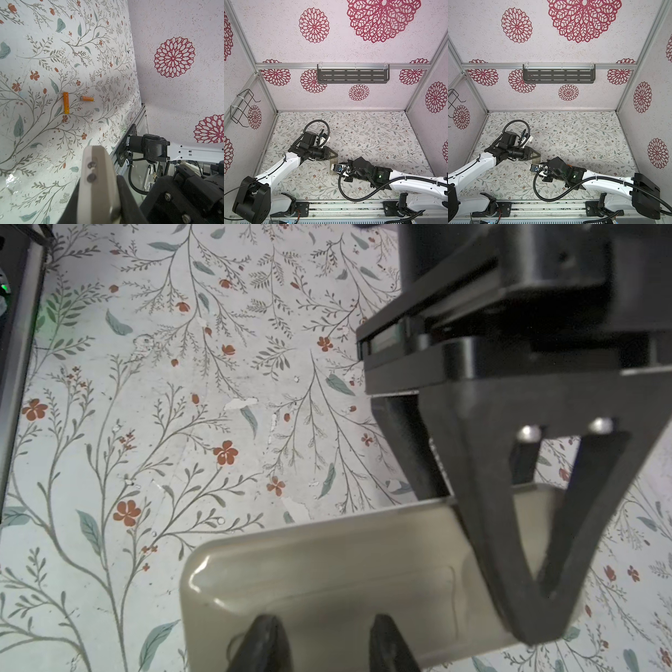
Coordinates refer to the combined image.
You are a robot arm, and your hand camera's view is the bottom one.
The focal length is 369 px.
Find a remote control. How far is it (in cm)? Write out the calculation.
Location: (343, 578)
Edge pixels: (185, 635), (481, 578)
Apparent span = √((481 − 185)² + (635 − 578)²) = 301 px
Physical span ≈ 8.6 cm
Distance from the camera = focal length × physical span / apparent span = 369 × 8.6 / 301 = 10.5 cm
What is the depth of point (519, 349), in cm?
8.6
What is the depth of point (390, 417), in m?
0.13
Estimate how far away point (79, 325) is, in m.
0.29
